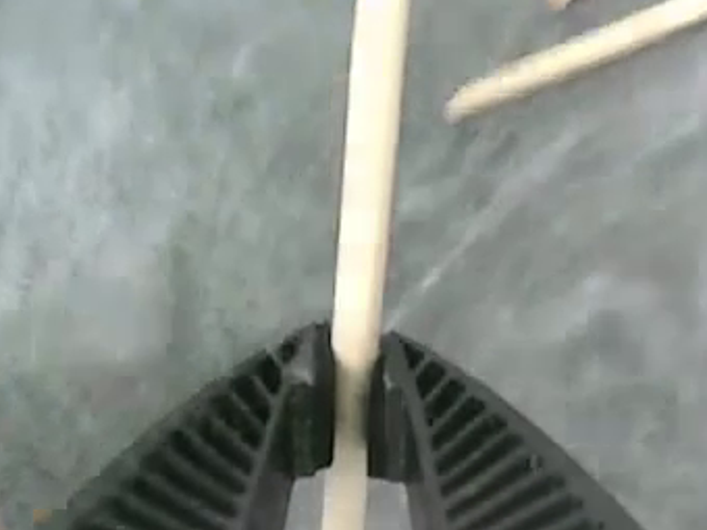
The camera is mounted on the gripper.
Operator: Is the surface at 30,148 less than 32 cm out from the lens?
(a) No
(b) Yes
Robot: (b) Yes
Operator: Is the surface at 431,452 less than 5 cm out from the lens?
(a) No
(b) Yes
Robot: (a) No
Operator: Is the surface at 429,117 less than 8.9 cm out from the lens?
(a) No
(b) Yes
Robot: (a) No
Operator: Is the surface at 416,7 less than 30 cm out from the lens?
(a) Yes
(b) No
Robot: (a) Yes
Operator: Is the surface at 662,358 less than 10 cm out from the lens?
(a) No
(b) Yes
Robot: (a) No
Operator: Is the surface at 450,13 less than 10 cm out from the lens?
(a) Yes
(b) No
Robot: (b) No
